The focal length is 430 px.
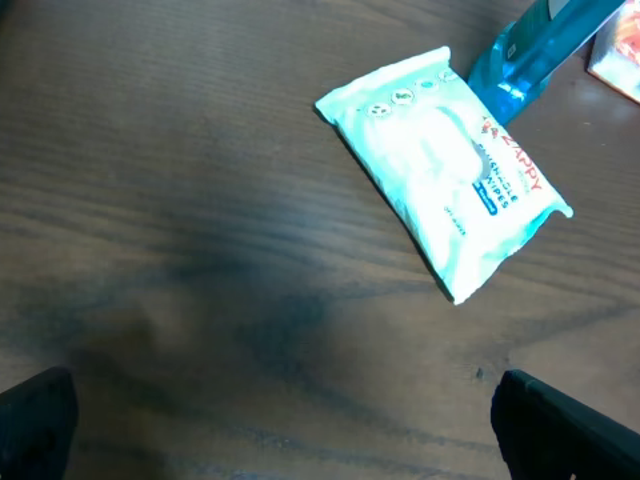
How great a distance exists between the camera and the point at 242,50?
0.815 feet

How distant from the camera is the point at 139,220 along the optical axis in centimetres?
19.1

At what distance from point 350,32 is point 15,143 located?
0.20 meters

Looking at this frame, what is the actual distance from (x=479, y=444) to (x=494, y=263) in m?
0.09

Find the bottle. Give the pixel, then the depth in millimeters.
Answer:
[540,54], 241 millimeters

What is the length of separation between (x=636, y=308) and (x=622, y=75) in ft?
0.57

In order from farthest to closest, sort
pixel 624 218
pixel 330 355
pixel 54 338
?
pixel 624 218 > pixel 330 355 > pixel 54 338

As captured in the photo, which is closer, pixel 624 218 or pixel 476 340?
pixel 476 340

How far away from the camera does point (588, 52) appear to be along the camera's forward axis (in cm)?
34.8

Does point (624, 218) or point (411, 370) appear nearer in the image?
point (411, 370)

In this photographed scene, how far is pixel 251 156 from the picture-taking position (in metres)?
0.22

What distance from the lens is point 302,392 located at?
0.18m

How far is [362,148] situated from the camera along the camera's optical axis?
229 millimetres

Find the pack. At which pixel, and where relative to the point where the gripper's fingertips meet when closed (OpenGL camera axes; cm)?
(446,168), offset (7.1, 6.9, -12.6)

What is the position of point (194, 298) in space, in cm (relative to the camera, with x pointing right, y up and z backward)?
(-5.5, -2.5, -18.5)

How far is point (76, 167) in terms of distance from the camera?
0.628 feet

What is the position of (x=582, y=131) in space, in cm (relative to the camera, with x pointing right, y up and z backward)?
(17.6, 7.4, -30.7)

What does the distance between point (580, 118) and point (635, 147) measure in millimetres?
44

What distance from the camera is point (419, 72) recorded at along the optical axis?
0.24 m
